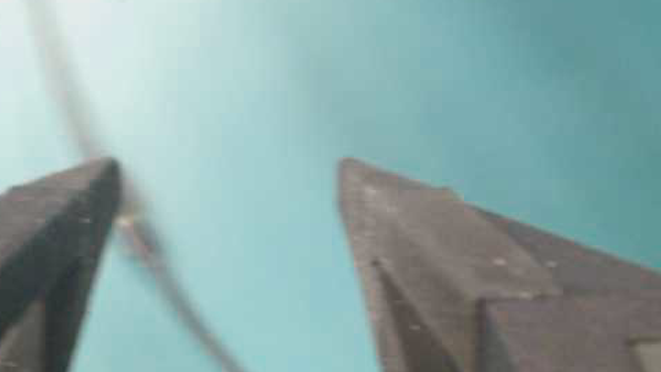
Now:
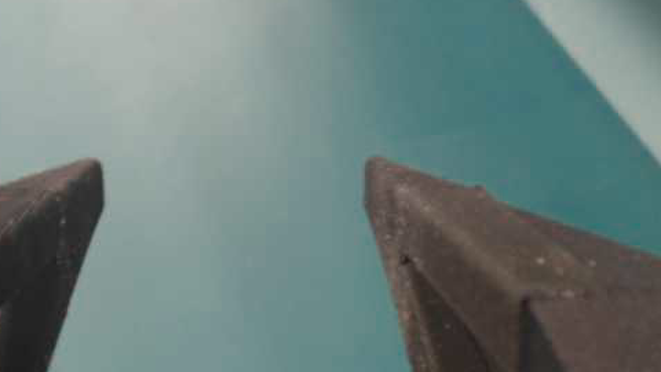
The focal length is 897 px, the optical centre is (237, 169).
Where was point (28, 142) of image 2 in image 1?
[178, 154]
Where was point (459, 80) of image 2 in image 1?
[579, 19]
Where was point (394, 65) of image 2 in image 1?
[512, 9]
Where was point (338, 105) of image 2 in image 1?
[469, 64]
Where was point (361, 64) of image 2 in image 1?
[480, 11]
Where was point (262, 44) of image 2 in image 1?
[377, 1]
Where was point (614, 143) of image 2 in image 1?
out of view
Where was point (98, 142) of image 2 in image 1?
[248, 143]
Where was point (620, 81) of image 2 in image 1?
out of view
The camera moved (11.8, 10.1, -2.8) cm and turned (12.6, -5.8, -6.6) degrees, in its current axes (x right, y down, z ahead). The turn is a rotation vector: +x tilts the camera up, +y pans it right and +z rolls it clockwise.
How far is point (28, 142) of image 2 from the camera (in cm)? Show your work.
In image 1: (178, 154)
Lens distortion: small
Corrected for the turn = (178, 154) rotated by (-12.6, 5.8, 6.6) degrees = (259, 352)
Shift in x = 259 - 28 = 231 px
Pixels from centre = 259 - 237 = 22 px
Depth = (focal length × move right - pixels from centre × move ahead) / shift = (897 × 11.8 - 22 × (-2.8)) / 231 = (10584.6 - (-61.6)) / 231 = 10646.2 / 231 = 46.1 cm
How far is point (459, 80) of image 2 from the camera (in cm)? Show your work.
In image 1: (579, 19)
Lens distortion: small
Corrected for the turn = (579, 19) rotated by (-12.6, 5.8, 6.6) degrees = (689, 262)
Shift in x = 689 - 459 = 230 px
Pixels from centre = 689 - 237 = 452 px
Depth = (focal length × move right - pixels from centre × move ahead) / shift = (897 × 11.8 - 452 × (-2.8)) / 230 = (10584.6 - (-1265.6)) / 230 = 11850.2 / 230 = 51.5 cm
